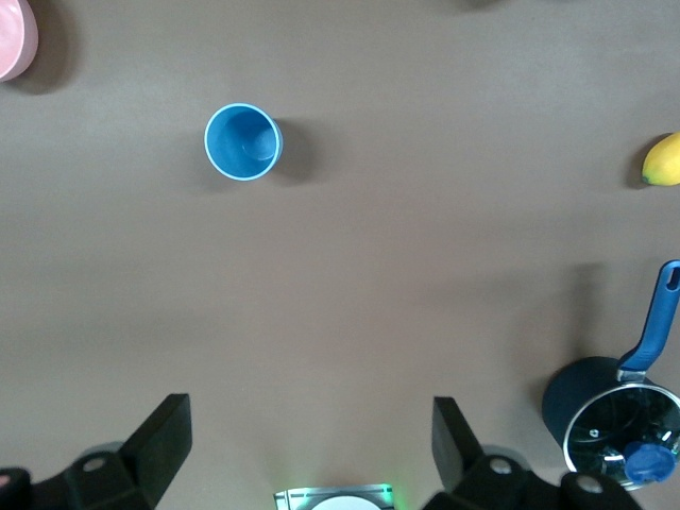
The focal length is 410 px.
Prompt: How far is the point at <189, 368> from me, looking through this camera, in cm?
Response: 62.2 centimetres

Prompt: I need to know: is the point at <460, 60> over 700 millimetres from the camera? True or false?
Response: false

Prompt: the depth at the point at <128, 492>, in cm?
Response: 9.2 centimetres

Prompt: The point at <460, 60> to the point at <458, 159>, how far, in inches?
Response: 4.8 inches

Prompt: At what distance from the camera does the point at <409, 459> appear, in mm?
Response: 668 millimetres

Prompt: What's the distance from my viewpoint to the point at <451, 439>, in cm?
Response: 12.1 centimetres

